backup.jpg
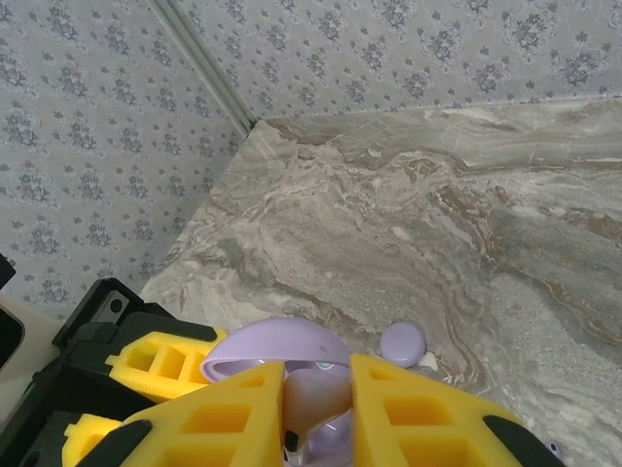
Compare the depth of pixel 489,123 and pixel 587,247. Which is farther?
pixel 489,123
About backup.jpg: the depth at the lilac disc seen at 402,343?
411 mm
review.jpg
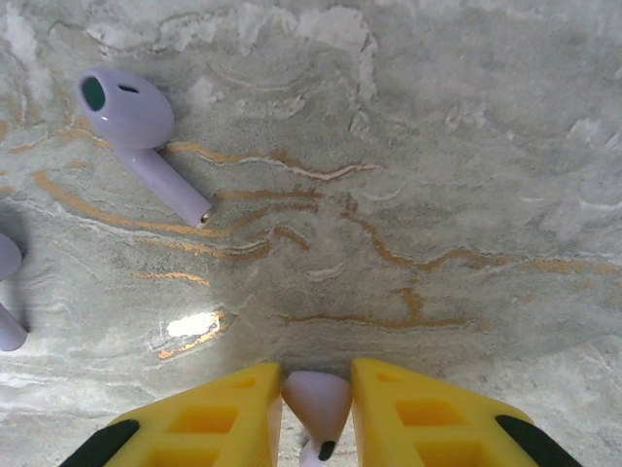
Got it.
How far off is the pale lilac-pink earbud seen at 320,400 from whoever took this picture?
87 mm
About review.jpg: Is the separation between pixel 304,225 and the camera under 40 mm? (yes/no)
no
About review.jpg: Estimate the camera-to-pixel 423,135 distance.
74 mm
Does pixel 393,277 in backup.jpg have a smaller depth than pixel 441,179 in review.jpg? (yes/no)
no
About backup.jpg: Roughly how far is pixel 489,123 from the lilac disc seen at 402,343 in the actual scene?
371 mm
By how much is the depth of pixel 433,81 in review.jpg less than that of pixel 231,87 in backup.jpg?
785 mm
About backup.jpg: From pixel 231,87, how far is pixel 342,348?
852 mm
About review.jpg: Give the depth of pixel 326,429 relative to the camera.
87 mm
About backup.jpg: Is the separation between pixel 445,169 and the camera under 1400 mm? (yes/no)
yes
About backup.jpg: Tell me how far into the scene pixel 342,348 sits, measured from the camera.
110 mm
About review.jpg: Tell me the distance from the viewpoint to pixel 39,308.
93 mm
